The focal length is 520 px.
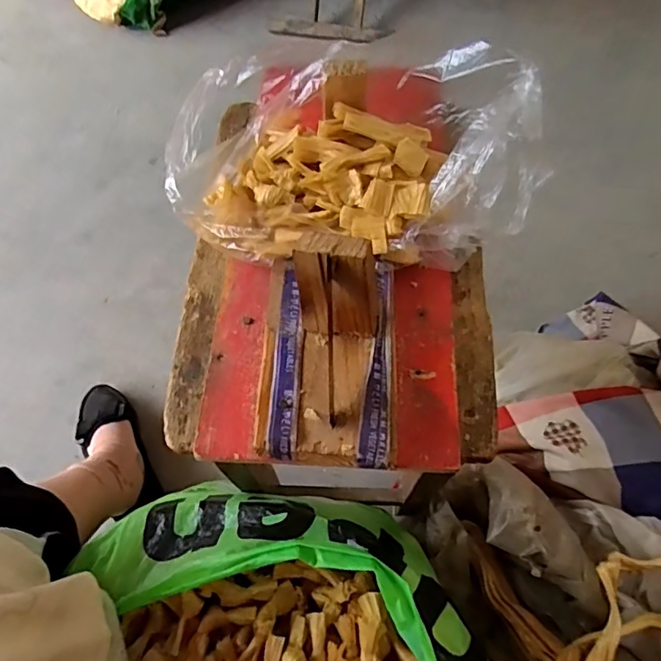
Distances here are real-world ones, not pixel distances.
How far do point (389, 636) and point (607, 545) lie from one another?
0.816ft

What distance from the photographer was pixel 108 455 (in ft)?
2.232

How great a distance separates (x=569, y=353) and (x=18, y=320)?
2.853 feet

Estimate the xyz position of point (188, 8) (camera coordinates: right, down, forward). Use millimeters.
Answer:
(-359, -815, 1315)

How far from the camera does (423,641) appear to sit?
0.405 m

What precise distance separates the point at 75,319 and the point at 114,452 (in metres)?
0.311

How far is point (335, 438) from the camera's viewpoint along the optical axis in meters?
0.314

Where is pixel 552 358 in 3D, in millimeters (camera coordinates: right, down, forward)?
(271, 34, 632)

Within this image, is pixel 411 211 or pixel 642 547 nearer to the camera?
pixel 411 211

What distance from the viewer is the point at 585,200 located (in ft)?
3.524

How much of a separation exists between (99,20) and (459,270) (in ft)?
4.186

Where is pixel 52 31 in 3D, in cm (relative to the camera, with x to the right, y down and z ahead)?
(-69.8, -75.2, 130.5)

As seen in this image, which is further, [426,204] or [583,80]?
[583,80]

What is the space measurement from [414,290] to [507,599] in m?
0.372

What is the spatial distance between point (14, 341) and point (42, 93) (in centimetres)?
66.2

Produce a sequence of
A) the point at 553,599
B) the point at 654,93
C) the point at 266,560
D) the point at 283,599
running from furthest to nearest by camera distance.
the point at 654,93
the point at 553,599
the point at 283,599
the point at 266,560

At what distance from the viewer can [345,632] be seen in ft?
1.470

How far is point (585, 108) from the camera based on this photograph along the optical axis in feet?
3.717

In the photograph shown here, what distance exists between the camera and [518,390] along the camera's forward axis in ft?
2.061

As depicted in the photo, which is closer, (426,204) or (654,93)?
(426,204)

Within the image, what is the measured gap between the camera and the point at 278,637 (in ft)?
1.435

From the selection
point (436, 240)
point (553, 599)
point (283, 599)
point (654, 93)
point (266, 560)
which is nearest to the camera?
point (436, 240)

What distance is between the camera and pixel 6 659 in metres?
0.349
